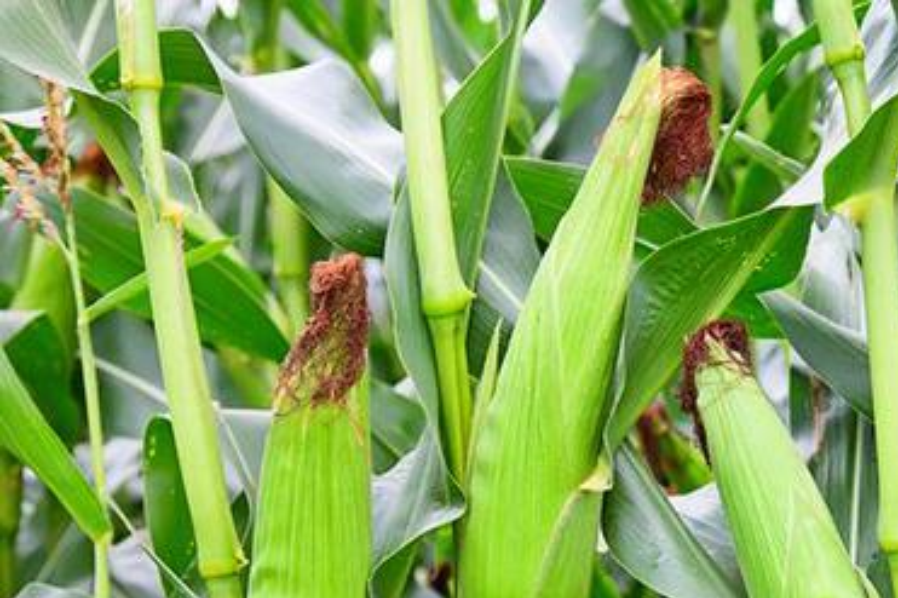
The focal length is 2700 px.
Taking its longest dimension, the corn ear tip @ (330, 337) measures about 6.5 cm.
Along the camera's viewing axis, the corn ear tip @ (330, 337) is 112.3 cm out.
